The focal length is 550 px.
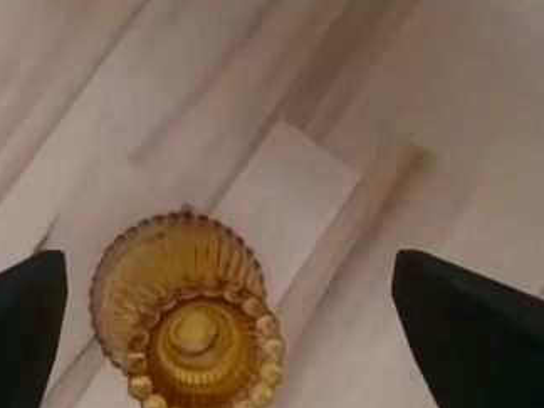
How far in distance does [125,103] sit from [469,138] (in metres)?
0.147

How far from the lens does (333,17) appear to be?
9.21 inches

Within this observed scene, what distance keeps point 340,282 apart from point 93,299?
3.93 inches

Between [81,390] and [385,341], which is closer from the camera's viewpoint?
[81,390]

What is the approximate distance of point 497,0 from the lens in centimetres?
25.2

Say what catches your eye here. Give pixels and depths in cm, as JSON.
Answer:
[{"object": "amber holder", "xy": [185, 321], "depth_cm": 14.4}]

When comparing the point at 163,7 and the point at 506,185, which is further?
the point at 506,185

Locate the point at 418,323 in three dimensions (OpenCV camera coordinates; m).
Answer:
(0.026, 0.021, 0.104)

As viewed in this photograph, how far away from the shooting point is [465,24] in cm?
24.8

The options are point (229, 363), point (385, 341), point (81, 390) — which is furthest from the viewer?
point (385, 341)

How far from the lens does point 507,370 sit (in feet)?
0.268

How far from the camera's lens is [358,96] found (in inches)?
9.27

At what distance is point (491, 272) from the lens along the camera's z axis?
0.248 m

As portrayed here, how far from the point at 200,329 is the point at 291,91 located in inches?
4.70

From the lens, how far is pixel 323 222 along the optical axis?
23.0cm

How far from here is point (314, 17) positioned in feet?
0.761

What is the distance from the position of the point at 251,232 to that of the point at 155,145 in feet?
0.172

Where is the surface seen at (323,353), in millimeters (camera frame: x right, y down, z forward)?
(20, 61, 229)
